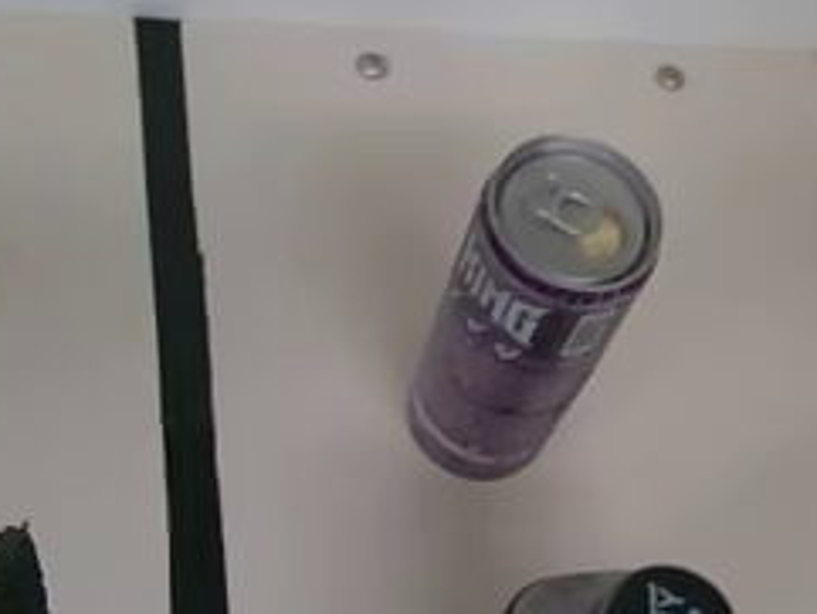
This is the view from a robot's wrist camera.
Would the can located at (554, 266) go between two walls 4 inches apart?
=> Yes
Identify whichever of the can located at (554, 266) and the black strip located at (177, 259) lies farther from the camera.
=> The black strip
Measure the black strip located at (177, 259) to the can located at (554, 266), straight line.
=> 7.9 inches
